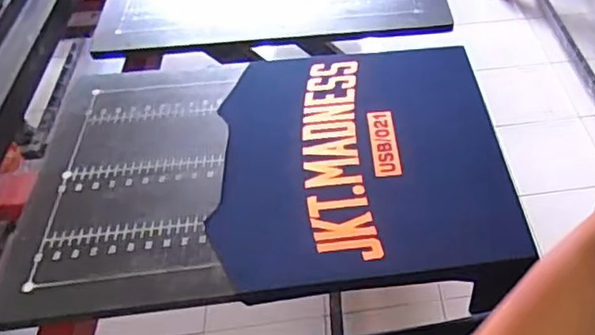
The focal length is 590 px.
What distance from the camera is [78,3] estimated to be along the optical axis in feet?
3.856

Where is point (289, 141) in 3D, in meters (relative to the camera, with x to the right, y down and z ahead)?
(-0.008, -0.037, 0.839)

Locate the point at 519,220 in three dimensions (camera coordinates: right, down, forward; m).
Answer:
(0.276, 0.068, 0.708)

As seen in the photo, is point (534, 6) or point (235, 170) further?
point (534, 6)

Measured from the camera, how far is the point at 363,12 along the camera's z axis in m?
1.042

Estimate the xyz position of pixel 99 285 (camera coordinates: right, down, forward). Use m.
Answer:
(-0.210, 0.127, 0.713)

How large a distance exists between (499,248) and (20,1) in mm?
1015

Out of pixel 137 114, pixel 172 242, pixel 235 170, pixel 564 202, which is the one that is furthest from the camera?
pixel 564 202

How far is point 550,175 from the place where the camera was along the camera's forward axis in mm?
1873

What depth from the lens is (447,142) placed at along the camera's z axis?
0.808 meters

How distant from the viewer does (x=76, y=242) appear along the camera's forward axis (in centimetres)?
76.2

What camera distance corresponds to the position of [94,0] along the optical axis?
3.901 feet

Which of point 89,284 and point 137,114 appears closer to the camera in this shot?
point 89,284

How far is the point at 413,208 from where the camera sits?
73.6 cm

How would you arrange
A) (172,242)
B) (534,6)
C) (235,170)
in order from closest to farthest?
(172,242)
(235,170)
(534,6)

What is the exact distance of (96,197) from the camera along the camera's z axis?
31.71 inches

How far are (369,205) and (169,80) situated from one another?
418 mm

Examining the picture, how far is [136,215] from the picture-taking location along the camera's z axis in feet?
2.551

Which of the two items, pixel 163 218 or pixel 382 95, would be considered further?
pixel 382 95

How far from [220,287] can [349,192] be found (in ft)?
0.624

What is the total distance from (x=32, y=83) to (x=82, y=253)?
16.94 inches

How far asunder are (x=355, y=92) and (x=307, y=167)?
15.8 cm
